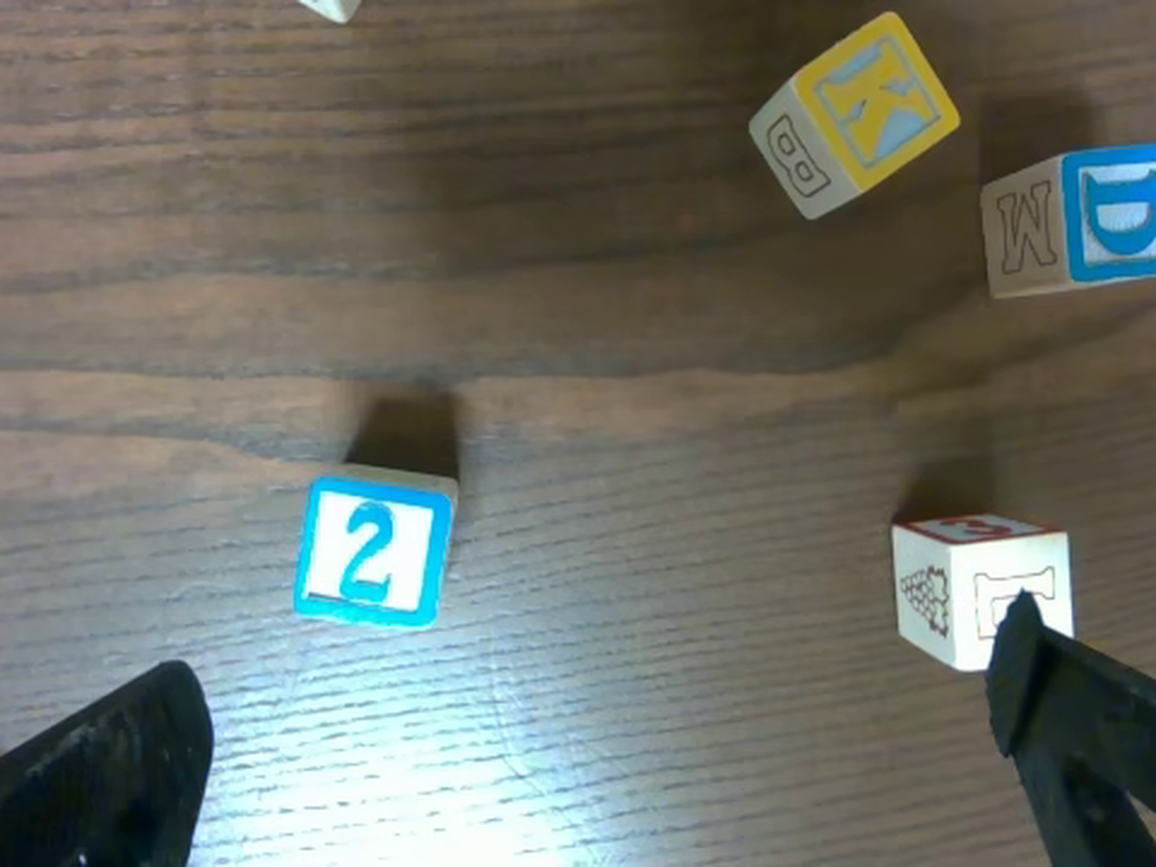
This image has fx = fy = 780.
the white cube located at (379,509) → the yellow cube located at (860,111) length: 13.5 centimeters
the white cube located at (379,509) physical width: 2.9 centimeters
